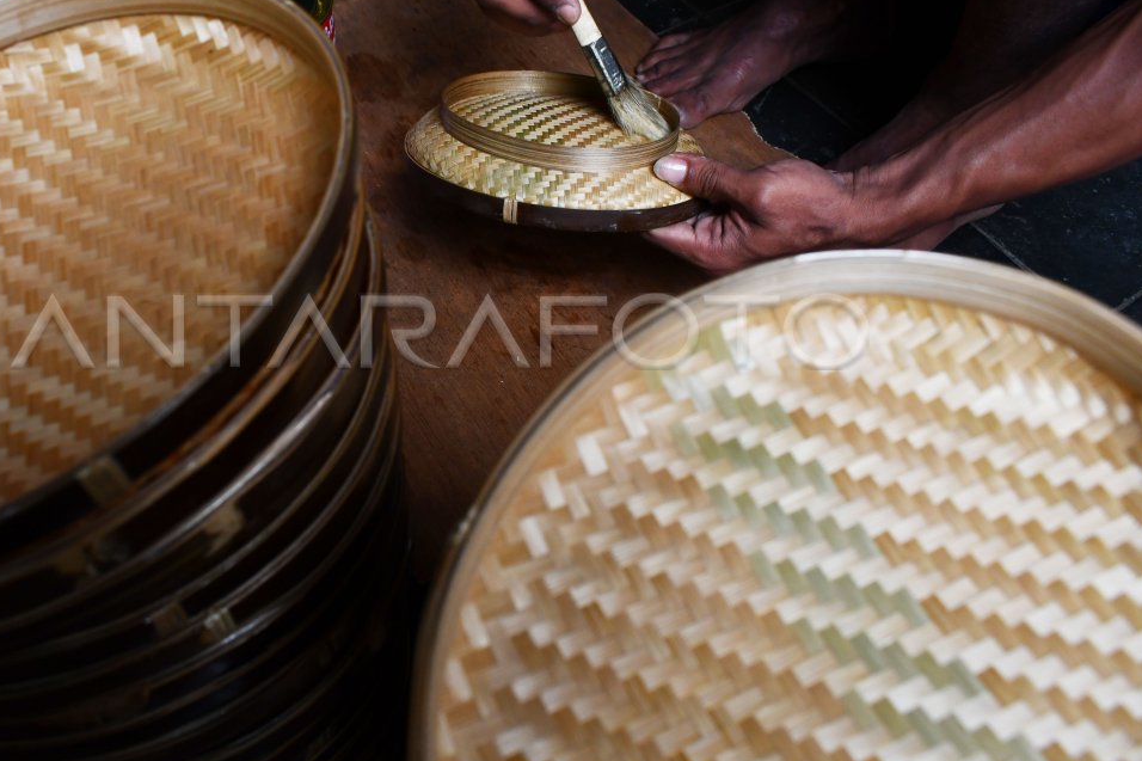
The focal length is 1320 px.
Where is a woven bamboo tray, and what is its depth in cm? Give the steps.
Position in the image: (546, 154)
Endpoints: (413, 126), (698, 206)
Size in the image = sqrt((698 - 413)^2 + (206 - 126)^2) = 296 px
Actual size: about 20.0 cm
Distance from the camera = focal length * actual size / size in the image = 1320 * 20.0 / 296 = 89.2 cm
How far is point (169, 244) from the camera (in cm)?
61.1
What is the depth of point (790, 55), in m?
1.23
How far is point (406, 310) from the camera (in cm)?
101.5
